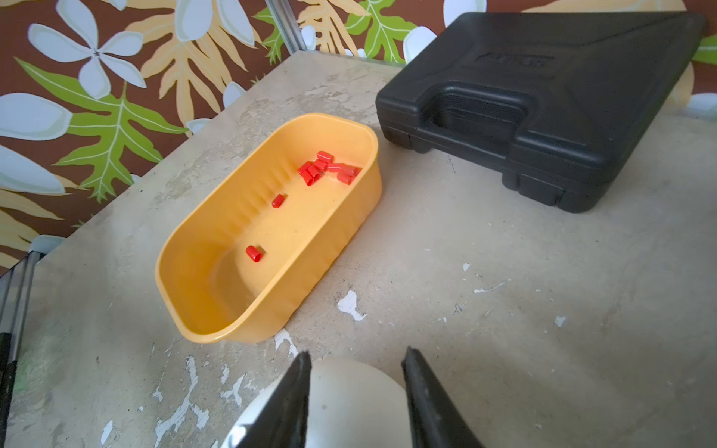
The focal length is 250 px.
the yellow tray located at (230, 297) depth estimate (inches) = 11.3
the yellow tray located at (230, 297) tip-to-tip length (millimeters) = 242
